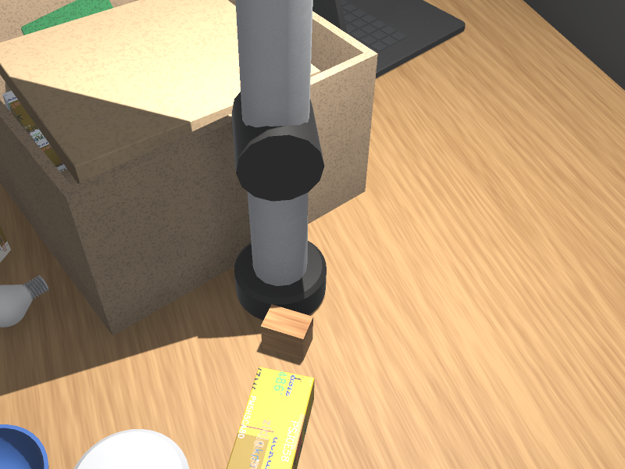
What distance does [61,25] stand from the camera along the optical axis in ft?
2.330

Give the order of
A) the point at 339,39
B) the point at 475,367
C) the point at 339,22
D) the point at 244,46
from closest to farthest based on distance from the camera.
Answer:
the point at 244,46 → the point at 475,367 → the point at 339,39 → the point at 339,22

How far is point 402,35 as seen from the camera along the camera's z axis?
94.7 centimetres

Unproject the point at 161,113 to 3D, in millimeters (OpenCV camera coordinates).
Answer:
(-128, -102, 603)

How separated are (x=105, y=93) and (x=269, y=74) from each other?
0.223m

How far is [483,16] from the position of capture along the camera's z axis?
1.007 m

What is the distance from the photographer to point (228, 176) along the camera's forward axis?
60.4 cm

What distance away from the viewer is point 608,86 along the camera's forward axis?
0.897m

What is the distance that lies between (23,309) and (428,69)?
1.875ft

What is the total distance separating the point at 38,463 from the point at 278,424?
18.2cm

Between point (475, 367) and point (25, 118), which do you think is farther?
point (25, 118)

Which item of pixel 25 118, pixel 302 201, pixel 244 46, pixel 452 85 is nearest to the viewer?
pixel 244 46

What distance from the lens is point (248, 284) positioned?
0.627 meters

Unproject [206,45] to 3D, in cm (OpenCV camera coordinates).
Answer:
(-10.1, -18.1, 68.0)

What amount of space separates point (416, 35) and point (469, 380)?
20.49 inches

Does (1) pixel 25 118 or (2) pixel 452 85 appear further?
(2) pixel 452 85

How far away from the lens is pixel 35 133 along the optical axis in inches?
27.99

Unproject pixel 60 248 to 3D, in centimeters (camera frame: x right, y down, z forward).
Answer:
(-22.6, 1.2, 63.6)

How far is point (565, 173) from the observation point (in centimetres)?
78.5

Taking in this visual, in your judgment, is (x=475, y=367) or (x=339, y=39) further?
(x=339, y=39)

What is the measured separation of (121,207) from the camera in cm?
54.6

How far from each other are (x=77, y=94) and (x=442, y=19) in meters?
0.551

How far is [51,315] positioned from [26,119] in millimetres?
209
